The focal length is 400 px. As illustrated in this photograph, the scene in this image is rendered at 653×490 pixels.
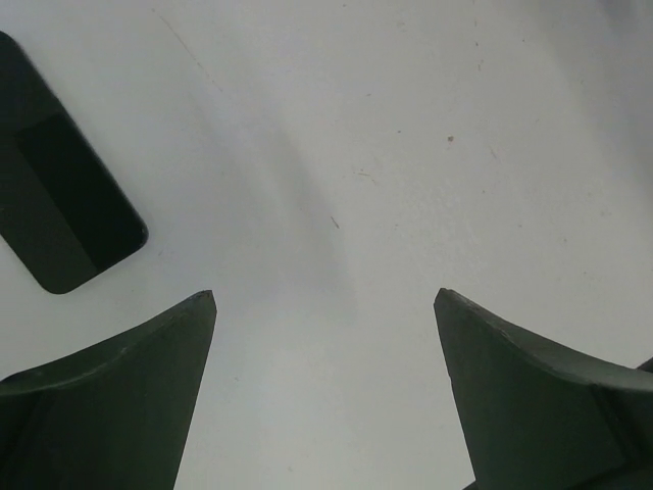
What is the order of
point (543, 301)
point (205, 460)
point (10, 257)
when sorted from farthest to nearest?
point (543, 301) → point (205, 460) → point (10, 257)

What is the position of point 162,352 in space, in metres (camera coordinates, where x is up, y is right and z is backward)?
(-0.027, -0.044, -0.104)

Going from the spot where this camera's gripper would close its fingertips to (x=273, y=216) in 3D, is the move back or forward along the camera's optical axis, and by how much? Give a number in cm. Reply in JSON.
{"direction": "forward", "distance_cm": 11.9}

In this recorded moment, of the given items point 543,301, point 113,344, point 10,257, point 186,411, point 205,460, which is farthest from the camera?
point 543,301

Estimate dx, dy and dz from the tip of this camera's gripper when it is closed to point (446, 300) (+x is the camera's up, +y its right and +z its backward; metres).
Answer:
(-0.001, 0.043, 0.010)

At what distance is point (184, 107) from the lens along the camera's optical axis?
0.832ft

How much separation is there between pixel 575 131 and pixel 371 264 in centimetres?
19.4

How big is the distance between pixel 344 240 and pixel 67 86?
0.648 ft

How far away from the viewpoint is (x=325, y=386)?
0.282 meters

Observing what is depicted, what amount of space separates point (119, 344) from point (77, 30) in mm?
236

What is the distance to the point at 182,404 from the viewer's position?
0.117 metres

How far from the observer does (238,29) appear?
25.7 cm

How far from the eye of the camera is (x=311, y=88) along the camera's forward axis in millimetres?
268

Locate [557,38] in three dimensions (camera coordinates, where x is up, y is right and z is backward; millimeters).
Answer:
(160, 173, -300)

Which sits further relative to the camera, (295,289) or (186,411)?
(295,289)

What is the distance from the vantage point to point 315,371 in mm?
280

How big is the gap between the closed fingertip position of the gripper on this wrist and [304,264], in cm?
12.6

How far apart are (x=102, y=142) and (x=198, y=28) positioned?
0.095 m

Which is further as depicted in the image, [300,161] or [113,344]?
[300,161]

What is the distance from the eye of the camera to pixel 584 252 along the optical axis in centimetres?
31.7

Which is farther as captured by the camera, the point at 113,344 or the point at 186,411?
the point at 186,411

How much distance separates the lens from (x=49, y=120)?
0.769 feet

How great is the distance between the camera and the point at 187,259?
259 mm

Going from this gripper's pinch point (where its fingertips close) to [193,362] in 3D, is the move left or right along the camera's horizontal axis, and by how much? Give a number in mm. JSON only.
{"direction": "left", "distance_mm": 42}

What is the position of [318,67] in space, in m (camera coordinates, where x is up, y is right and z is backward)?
(0.122, -0.008, -0.268)

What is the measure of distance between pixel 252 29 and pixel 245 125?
0.063m

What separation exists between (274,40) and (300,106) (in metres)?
0.046
